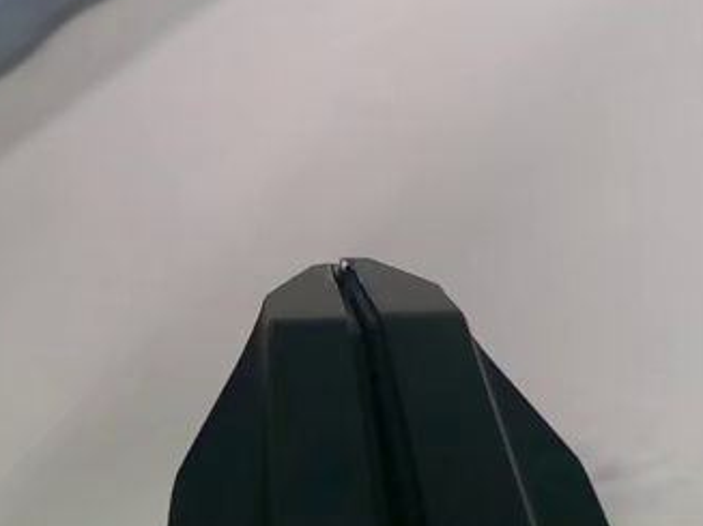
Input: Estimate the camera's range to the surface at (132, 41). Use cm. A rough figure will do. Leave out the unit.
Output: 16
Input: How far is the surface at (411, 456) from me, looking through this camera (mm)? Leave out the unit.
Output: 65
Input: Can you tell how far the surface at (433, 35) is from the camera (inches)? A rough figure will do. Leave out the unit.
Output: 7
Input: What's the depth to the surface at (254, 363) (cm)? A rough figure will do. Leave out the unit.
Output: 7
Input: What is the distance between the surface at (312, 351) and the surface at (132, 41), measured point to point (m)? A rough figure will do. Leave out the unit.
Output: 0.11
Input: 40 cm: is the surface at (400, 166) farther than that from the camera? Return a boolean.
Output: False
